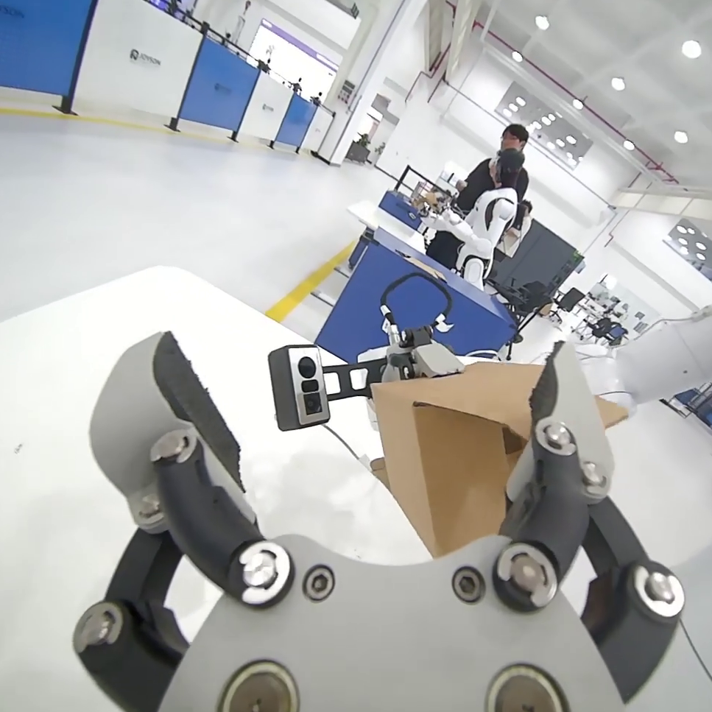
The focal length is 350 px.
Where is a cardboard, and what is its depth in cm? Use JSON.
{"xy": [455, 436], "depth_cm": 15.3}
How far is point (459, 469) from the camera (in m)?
0.15
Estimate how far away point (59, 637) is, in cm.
22.4
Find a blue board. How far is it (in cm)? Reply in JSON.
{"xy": [223, 82], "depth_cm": 369.8}
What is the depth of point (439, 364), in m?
0.24
